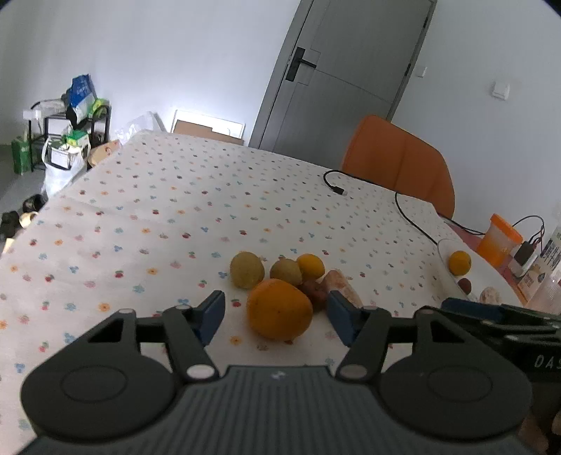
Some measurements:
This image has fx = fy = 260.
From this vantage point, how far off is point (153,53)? Roughly 116.5 centimetres.
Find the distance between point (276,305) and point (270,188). Roughly 22.7 centimetres.
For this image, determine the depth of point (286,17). Roughly 115.5 centimetres.
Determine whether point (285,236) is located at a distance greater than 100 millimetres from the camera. Yep.
